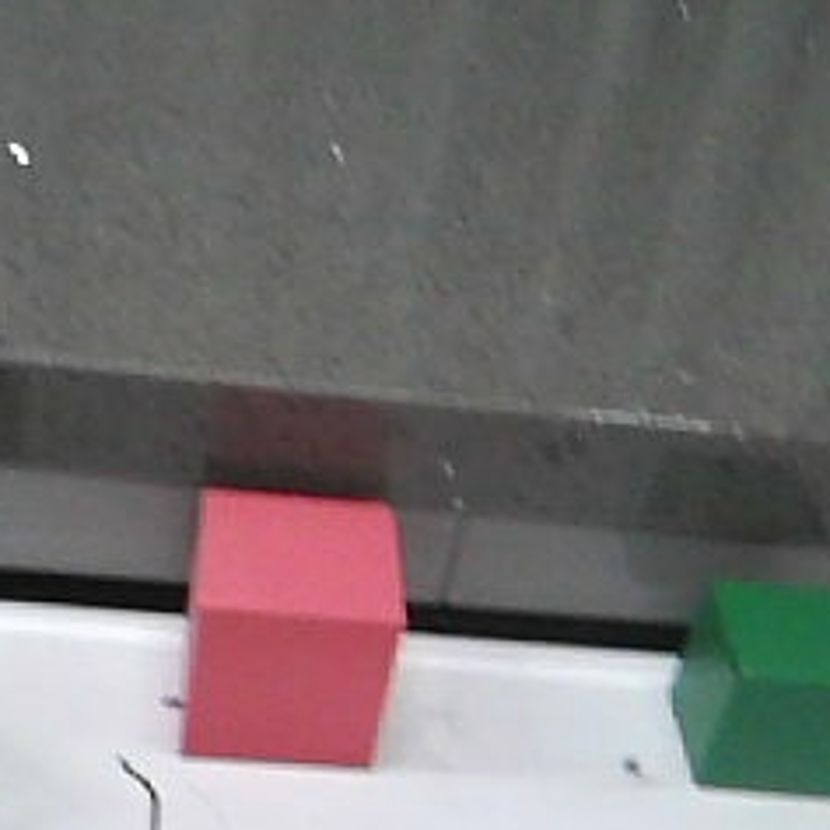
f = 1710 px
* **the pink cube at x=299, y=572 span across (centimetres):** 5.9
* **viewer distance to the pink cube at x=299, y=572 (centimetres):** 49.4
